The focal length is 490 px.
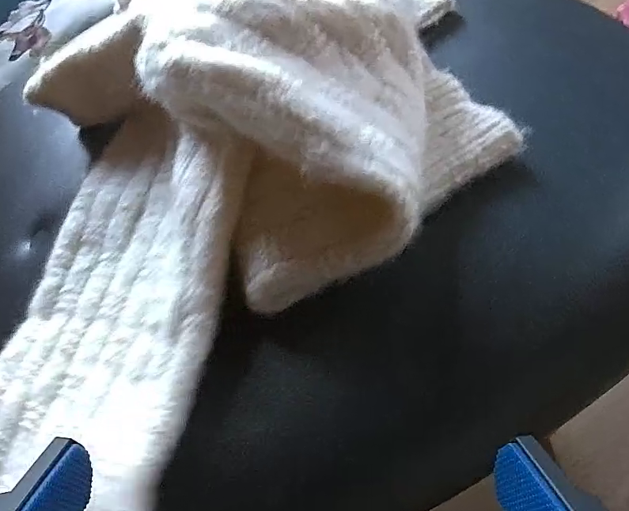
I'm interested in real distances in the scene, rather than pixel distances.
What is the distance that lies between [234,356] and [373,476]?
0.070 m

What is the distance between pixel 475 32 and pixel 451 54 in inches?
1.23

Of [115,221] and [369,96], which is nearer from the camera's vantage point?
[369,96]

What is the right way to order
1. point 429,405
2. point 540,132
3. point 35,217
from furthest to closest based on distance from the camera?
point 35,217 > point 540,132 > point 429,405

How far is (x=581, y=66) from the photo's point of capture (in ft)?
0.770

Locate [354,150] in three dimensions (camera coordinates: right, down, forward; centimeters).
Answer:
(1.3, -3.3, 15.3)

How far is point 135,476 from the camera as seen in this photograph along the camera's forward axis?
5.73 inches

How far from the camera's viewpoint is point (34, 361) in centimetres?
18.9

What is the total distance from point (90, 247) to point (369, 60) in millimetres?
158

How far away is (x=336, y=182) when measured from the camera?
155 mm

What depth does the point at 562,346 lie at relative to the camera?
0.161 metres

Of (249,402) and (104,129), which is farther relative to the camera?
(104,129)

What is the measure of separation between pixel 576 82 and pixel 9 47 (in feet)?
3.336

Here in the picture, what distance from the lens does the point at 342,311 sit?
186 mm

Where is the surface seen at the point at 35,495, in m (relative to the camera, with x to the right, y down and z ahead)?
(-0.056, 0.047, 0.078)

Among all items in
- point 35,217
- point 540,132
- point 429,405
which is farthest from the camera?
point 35,217

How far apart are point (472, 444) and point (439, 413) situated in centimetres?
1.7

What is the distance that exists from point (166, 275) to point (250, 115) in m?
0.080

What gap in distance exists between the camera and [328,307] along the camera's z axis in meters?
0.188

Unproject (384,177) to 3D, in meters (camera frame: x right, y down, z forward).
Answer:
(0.022, -0.025, 0.152)

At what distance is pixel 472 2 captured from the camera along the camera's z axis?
296mm

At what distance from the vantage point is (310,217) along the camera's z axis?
0.175 metres

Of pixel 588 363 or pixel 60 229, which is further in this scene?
pixel 60 229
